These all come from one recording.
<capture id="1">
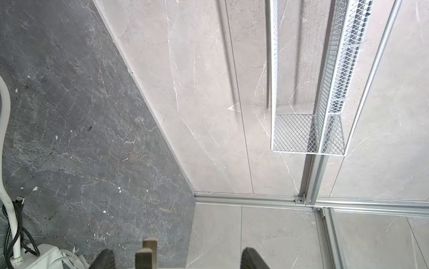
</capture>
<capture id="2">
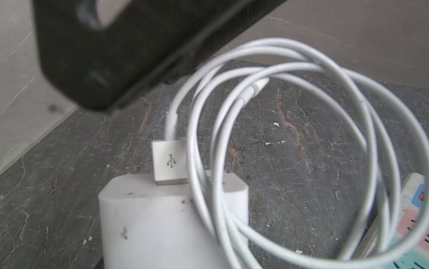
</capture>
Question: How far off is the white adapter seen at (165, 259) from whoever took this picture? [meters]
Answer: 0.064

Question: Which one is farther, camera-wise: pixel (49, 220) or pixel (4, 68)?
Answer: pixel (4, 68)

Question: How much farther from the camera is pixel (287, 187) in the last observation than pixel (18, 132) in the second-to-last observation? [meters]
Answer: 0.085

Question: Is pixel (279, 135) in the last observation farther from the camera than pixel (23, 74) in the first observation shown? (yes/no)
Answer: Yes.

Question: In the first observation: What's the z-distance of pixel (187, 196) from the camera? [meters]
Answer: 0.769

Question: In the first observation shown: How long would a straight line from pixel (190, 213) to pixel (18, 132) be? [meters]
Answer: 0.659

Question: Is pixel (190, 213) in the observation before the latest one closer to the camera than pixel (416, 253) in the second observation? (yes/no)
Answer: No.

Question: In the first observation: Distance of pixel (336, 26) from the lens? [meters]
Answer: 0.381

